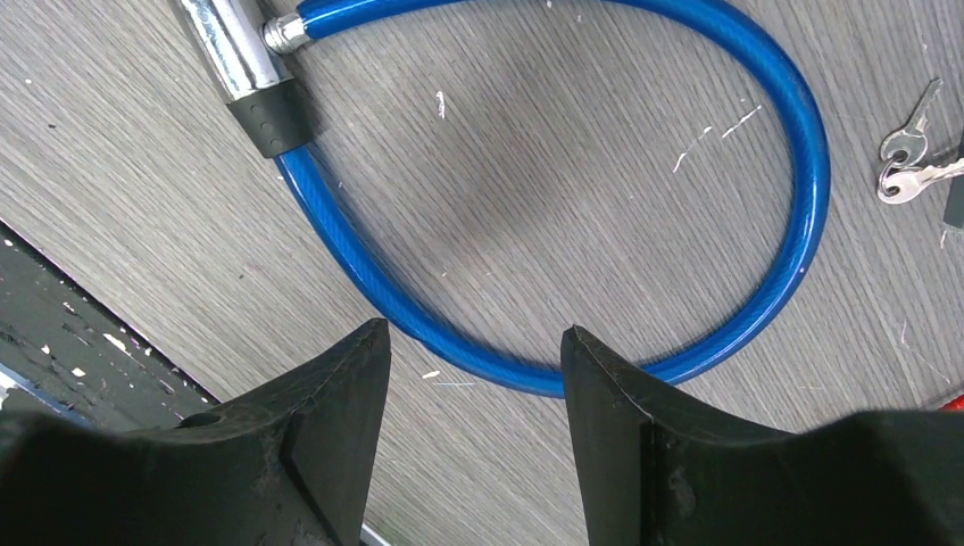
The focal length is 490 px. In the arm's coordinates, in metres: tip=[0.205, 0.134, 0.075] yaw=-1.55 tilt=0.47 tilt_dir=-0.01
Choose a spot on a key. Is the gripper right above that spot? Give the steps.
Key: at (905, 142)
Going straight down, the gripper lands at: (475, 251)
Gap right in the image: about 0.168 m
Gap up in the image: about 0.047 m
Image right, in the arm's axes = (cos(yaw), sin(yaw)) = (cos(-1.55), sin(-1.55)) = (0.021, -1.000)
Image up, in the arm's axes = (-sin(yaw), cos(yaw)) = (1.000, 0.021)
Move = gap right * image right + gap up * image up = 0.168 * (0.021, -1.000) + 0.047 * (1.000, 0.021) = (0.051, -0.167) m
Target = tip + move = (0.205, 0.134) + (0.051, -0.167) = (0.256, -0.033) m
Distance to move = sqrt(0.051^2 + (-0.167)^2) = 0.175 m
Lined up (within 0.02 m)? 0.175 >= 0.02, so no
